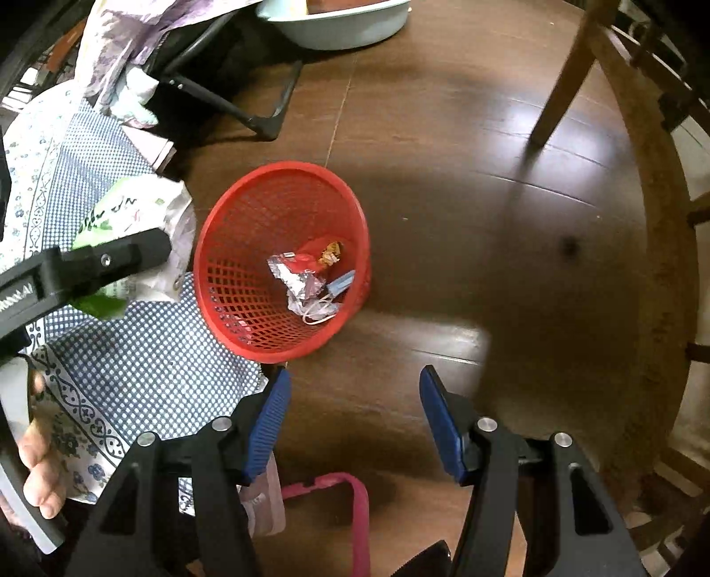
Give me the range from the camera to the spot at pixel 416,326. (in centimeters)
39.4 centimeters
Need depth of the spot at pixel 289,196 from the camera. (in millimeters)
310 millimeters
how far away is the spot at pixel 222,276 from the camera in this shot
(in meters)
0.314 meters
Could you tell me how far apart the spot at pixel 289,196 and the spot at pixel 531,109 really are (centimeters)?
49.1 centimeters
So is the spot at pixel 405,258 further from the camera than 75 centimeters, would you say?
no
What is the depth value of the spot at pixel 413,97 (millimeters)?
406 millimeters
